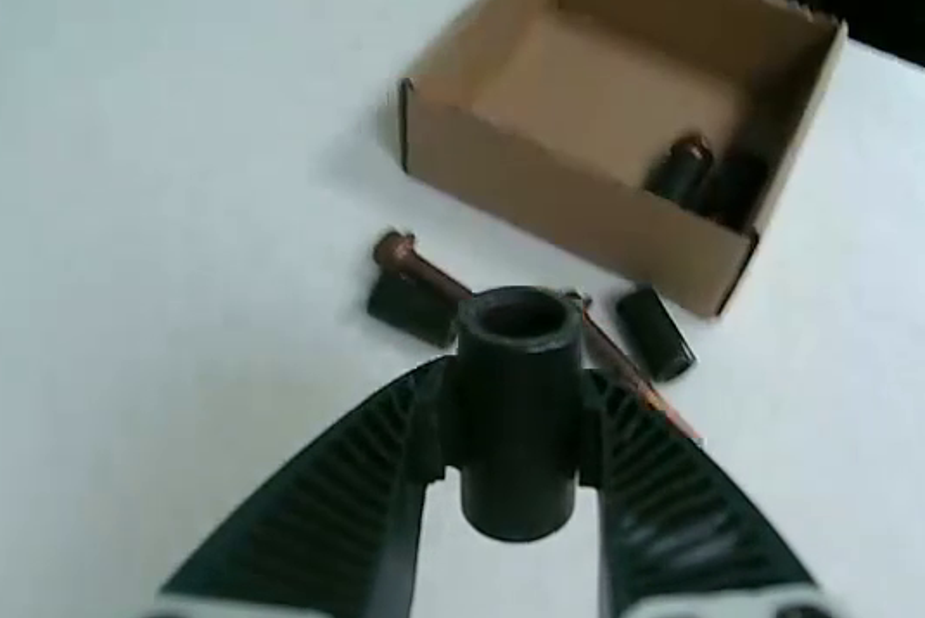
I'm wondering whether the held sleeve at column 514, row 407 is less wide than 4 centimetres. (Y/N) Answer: Y
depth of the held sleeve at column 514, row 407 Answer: 12.2 centimetres
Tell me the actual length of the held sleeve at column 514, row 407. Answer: 4.5 centimetres
